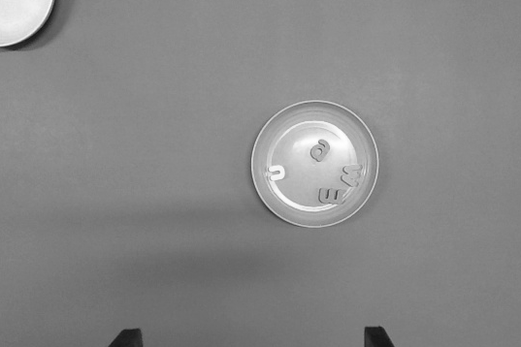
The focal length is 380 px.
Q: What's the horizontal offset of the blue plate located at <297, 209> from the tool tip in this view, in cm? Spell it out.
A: right: four centimetres
